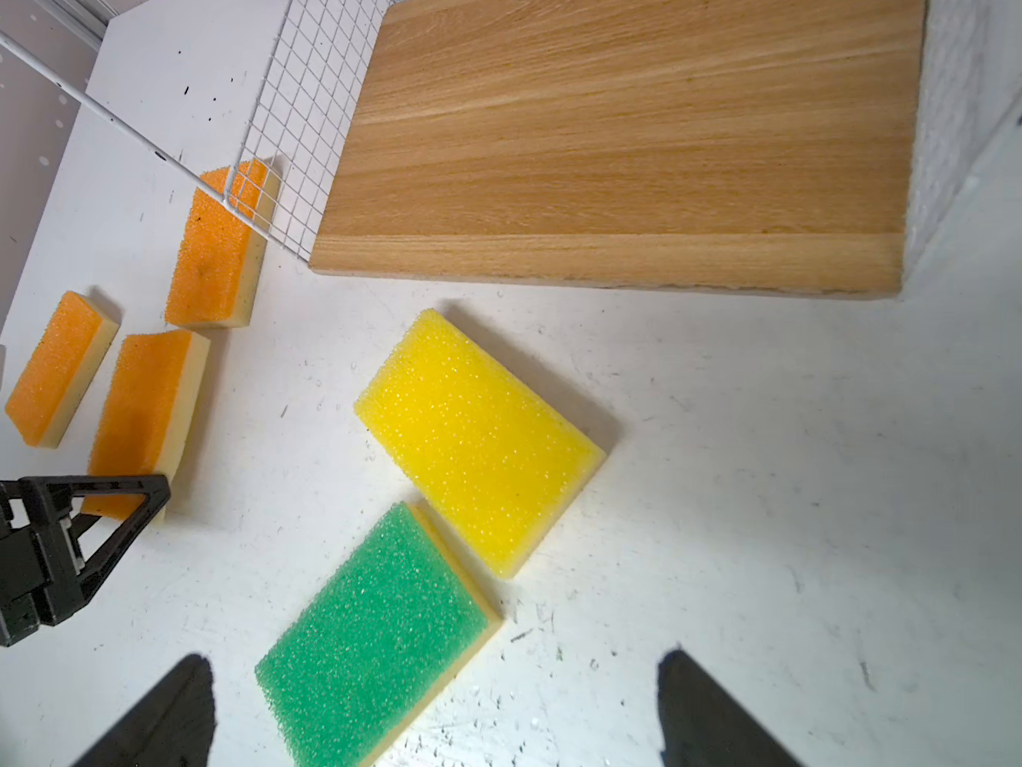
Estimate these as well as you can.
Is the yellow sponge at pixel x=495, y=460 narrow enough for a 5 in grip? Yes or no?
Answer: yes
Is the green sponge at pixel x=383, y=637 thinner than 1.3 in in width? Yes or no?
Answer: no
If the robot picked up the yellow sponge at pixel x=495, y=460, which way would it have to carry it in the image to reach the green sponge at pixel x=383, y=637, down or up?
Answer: down
